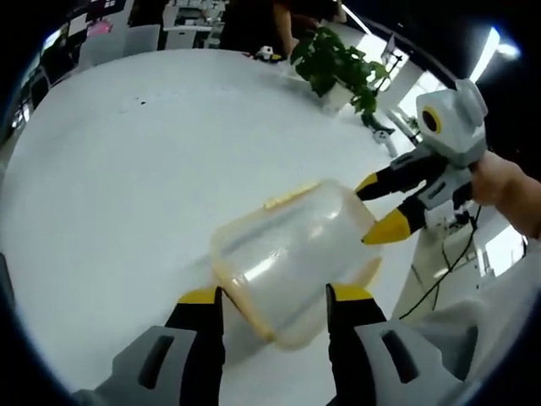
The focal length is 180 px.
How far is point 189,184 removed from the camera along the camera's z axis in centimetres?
21.0

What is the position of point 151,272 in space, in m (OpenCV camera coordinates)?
(-0.124, 0.070, 0.139)

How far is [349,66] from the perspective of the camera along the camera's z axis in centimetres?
41.4

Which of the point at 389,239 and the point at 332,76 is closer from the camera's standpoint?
the point at 389,239

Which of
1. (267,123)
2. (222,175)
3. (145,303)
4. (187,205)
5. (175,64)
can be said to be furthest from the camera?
(175,64)

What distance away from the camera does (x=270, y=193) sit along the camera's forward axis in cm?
25.4

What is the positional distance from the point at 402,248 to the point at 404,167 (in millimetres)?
249

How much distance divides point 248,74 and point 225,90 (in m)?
0.215

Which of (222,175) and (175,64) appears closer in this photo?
(222,175)

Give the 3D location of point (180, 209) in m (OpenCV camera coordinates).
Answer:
(-0.110, 0.007, 0.188)

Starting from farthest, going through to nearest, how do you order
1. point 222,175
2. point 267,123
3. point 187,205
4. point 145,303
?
1. point 267,123
2. point 222,175
3. point 187,205
4. point 145,303

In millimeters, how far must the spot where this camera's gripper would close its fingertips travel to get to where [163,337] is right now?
89

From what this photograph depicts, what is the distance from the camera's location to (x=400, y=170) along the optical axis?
172mm

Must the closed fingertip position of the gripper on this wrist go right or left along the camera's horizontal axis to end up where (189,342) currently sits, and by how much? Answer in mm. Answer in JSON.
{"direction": "left", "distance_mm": 29}

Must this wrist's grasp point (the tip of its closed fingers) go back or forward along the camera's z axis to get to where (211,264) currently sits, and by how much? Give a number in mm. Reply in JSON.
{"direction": "forward", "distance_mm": 48}

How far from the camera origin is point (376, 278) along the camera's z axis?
9.67 inches

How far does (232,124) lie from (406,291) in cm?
212.8

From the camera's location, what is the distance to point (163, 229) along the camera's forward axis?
0.168 m

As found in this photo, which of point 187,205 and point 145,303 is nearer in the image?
point 145,303

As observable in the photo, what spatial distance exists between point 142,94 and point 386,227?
0.505 meters

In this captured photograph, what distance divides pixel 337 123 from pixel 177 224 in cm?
54.9

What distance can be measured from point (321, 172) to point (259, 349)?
30.2 cm

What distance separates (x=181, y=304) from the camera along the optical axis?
2.88 inches

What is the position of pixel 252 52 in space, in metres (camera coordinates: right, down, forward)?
(-0.126, -0.837, 0.731)

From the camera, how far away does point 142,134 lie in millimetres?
217

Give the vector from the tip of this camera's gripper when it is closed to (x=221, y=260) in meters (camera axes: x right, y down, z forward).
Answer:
(-0.051, 0.008, 0.046)

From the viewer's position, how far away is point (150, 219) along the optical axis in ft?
0.544
